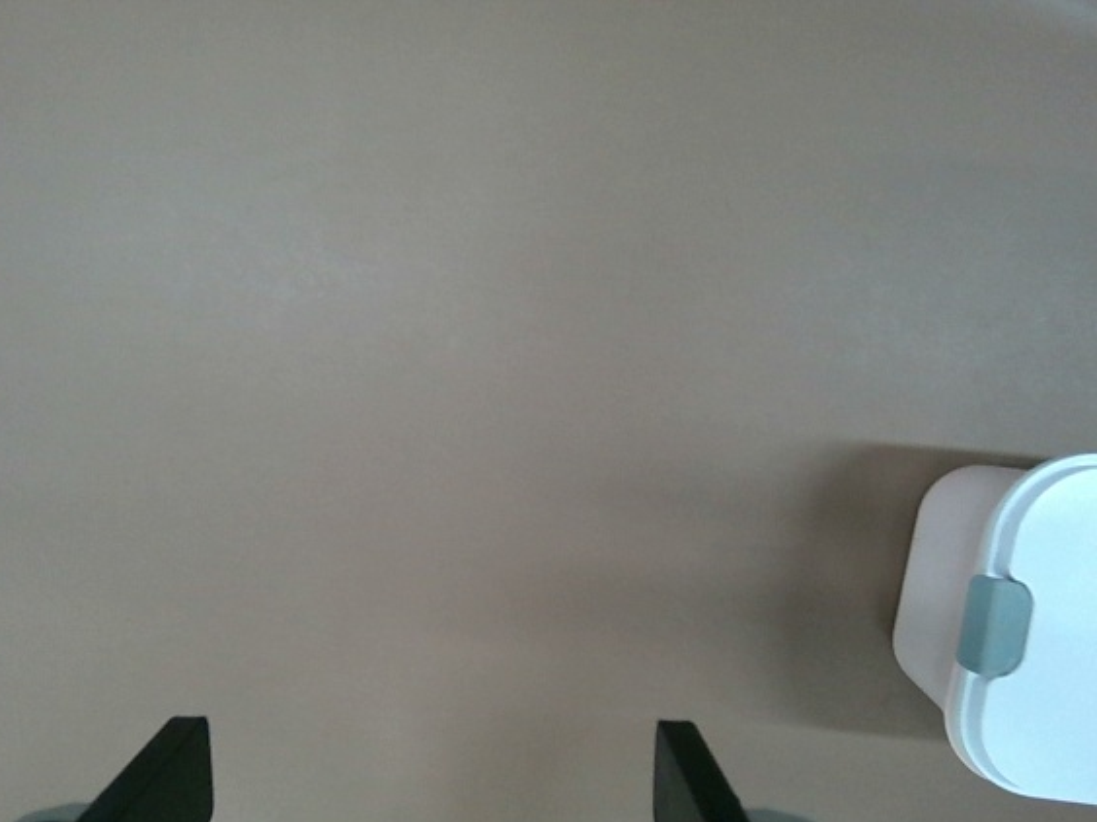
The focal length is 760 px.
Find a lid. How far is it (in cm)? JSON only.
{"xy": [1021, 702], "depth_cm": 50.5}
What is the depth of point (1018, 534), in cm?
48.7
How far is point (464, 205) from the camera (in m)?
0.616
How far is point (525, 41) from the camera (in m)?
0.595
